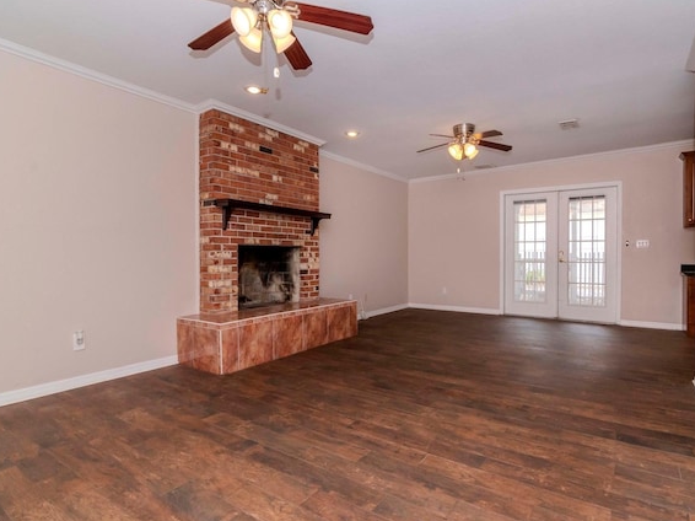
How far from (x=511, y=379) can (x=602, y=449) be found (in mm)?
1137

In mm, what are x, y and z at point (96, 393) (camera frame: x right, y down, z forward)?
(-1842, 977, 2947)

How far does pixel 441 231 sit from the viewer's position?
6.99 m

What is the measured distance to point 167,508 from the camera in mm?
1633

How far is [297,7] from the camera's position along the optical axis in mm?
1839

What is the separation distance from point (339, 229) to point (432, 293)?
2.40 metres

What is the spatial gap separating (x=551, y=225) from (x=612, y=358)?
2.72 metres

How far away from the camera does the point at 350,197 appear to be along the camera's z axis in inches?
232

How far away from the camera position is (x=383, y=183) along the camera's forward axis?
6.63m

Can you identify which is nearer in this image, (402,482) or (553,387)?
(402,482)

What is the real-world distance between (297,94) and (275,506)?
3135mm

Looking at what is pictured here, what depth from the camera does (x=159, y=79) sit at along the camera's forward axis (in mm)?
3220

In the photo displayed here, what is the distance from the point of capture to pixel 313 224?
4.97m

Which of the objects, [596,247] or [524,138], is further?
[596,247]

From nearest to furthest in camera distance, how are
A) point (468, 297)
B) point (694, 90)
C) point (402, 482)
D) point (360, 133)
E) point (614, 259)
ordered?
point (402, 482) < point (694, 90) < point (360, 133) < point (614, 259) < point (468, 297)

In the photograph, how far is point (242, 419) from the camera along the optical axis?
8.12 feet

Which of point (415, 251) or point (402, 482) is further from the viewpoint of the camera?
point (415, 251)

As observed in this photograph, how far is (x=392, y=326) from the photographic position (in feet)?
18.0

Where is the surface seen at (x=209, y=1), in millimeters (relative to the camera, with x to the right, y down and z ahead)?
(-793, -1490, 2240)

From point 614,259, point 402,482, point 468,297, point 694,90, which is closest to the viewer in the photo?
point 402,482

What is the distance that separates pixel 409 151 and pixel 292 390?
3706 mm

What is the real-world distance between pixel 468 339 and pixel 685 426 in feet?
7.85

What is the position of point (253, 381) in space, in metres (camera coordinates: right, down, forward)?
(-0.75, 0.97, 3.20)
